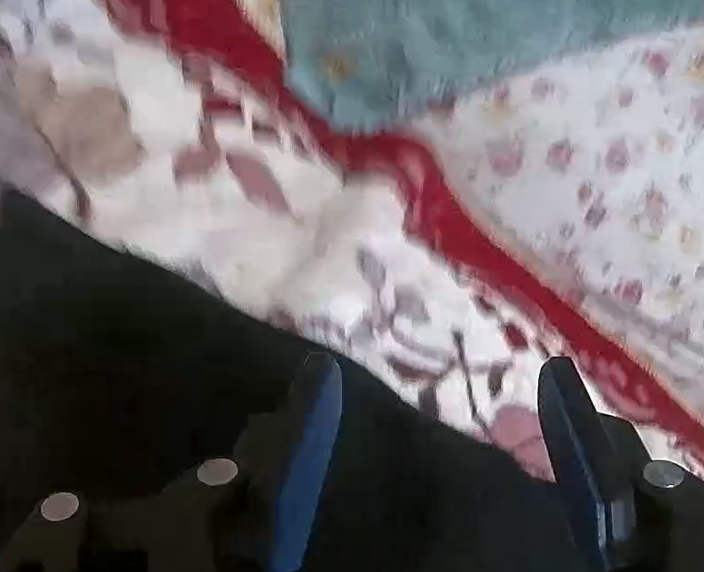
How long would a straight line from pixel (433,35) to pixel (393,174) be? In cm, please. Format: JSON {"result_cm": 13.8}
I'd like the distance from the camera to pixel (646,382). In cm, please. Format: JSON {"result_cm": 48.1}
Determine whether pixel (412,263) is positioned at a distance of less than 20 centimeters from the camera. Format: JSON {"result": false}
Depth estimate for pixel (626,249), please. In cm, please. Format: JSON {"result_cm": 47.6}
